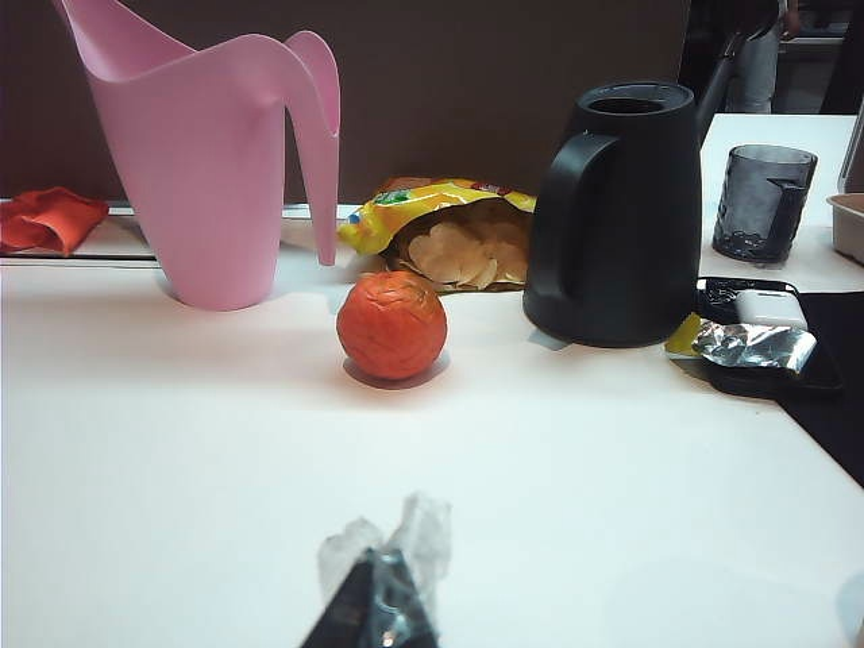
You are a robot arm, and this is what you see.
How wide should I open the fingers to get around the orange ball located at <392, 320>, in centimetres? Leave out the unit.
7.2
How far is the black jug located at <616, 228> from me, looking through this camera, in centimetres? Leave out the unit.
41.9
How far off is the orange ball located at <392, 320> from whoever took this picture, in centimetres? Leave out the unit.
38.4
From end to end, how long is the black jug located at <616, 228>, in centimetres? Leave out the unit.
19.8
